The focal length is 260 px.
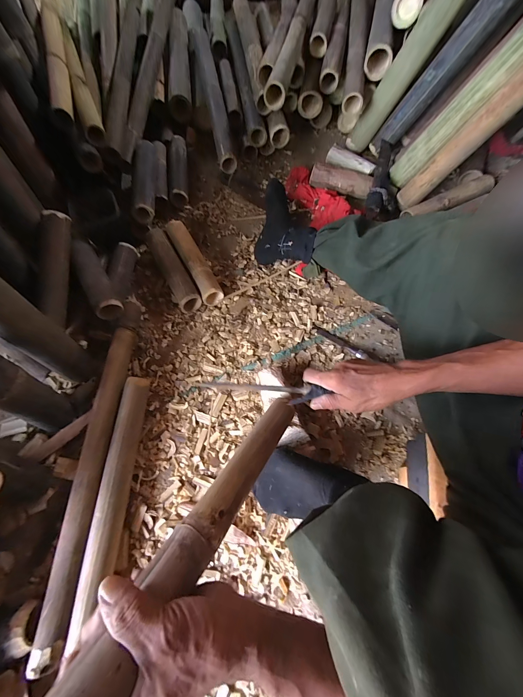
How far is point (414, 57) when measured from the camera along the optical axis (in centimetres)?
62.5

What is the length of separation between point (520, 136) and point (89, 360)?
1233 millimetres

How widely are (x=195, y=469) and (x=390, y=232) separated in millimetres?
620

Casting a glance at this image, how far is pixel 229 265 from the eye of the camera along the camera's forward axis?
2.354 ft

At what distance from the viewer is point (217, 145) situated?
761 mm

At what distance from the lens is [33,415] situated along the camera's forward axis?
0.489 meters

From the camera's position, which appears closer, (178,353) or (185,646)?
(185,646)

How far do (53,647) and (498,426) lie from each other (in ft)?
2.415

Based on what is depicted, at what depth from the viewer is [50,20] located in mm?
773

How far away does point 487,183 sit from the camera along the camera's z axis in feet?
2.298

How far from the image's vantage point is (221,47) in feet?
2.877

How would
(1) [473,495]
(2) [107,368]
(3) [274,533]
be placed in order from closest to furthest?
1. (1) [473,495]
2. (3) [274,533]
3. (2) [107,368]

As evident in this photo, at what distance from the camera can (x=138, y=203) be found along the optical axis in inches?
25.92

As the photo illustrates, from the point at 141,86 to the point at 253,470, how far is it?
3.740ft

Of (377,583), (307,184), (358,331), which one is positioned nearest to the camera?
(377,583)

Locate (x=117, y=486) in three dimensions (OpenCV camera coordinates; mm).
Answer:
(-270, 257, 479)

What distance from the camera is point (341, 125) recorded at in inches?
34.36

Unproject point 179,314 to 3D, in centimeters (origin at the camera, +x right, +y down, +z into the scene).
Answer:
(-21.3, -8.7, 66.5)

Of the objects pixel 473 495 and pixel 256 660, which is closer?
pixel 256 660

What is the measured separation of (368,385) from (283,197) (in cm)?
63.1

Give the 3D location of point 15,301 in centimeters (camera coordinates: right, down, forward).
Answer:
(-41.8, -8.0, 43.6)

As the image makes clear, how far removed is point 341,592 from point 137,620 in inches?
6.45

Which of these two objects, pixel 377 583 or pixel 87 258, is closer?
pixel 377 583
